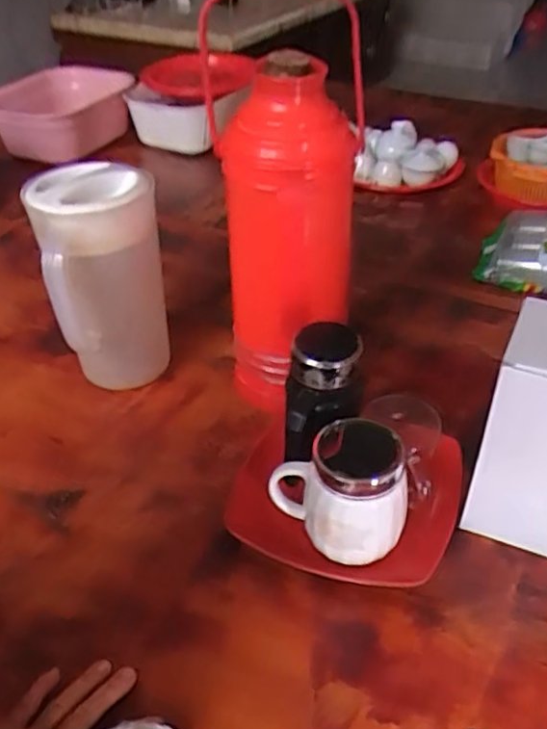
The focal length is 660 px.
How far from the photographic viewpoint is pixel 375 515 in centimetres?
53.6

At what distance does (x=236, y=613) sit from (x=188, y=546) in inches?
3.28

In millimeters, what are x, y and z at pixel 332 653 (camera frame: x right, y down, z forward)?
(48, 232, 516)

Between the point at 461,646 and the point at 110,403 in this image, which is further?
the point at 110,403

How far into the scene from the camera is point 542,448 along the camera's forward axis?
0.535 m

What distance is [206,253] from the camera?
3.175ft

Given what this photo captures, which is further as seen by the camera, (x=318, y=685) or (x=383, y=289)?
(x=383, y=289)

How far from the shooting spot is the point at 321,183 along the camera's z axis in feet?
1.949

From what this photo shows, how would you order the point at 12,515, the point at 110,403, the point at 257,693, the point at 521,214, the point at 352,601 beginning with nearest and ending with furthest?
the point at 257,693 < the point at 352,601 < the point at 12,515 < the point at 110,403 < the point at 521,214

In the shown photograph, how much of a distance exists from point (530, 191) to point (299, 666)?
94.2 cm

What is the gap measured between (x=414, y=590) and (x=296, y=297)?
11.50 inches

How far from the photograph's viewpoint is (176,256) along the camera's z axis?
1.039 meters

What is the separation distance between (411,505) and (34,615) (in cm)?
34.9

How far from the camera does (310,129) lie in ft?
1.960

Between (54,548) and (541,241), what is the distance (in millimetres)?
810

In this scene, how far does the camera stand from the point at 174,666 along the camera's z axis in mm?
511

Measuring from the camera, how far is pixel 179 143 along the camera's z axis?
1428 mm

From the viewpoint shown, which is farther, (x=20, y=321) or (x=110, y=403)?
(x=20, y=321)

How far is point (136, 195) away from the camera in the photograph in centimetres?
68.1

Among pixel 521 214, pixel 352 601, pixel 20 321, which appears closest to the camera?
pixel 352 601

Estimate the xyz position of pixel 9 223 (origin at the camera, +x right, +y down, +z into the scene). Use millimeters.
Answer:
(-446, -236, 1149)

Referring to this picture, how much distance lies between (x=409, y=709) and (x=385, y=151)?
1.054 m

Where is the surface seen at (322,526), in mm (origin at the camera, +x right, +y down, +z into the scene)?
(41, 136, 547)
